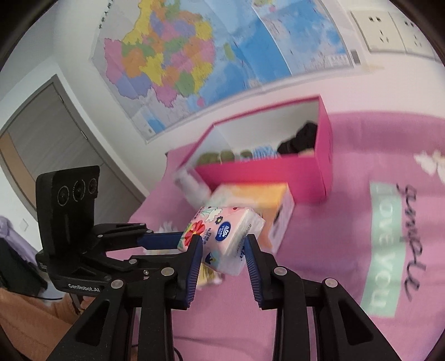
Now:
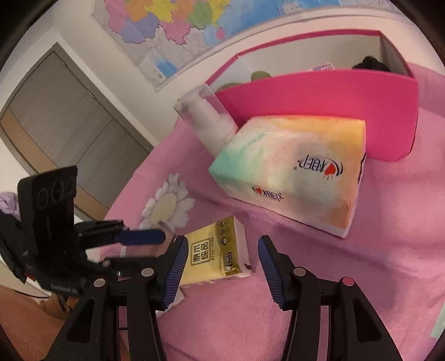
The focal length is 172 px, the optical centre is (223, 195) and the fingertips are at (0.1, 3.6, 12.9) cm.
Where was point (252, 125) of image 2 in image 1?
[219, 192]
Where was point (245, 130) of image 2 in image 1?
[215, 195]
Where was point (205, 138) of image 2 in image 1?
[190, 199]
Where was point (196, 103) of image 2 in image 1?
[184, 177]
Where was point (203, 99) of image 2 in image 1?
[189, 175]
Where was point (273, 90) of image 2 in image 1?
[234, 168]
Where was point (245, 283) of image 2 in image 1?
[220, 288]
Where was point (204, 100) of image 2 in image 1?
[190, 176]
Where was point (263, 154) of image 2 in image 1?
[224, 210]
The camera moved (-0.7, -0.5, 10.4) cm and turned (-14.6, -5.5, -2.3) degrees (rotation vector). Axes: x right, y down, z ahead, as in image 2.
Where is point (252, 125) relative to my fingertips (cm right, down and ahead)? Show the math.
Match in image 1: (219, 192)
Lens distortion: too large to triangulate
Depth by eye: about 15.7 cm
Right of the camera: about 2.8 cm
Down from the camera: about -6.9 cm
From the fingertips = (right, down, depth) - fingertips = (2.8, -6.9, 15.7) - (0.1, 3.6, 12.9) = (2.7, -10.5, 2.8) cm
Between the fingers? no
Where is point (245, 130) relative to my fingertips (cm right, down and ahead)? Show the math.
Match in image 1: (215, 195)
Lens distortion: too large to triangulate
Depth by eye: about 15.9 cm
Right of the camera: about 2.1 cm
Down from the camera: about -6.4 cm
From the fingertips = (right, down, depth) - fingertips = (2.1, -6.4, 15.9) - (0.1, 3.6, 12.9) = (2.0, -10.0, 3.0) cm
Between the fingers? no
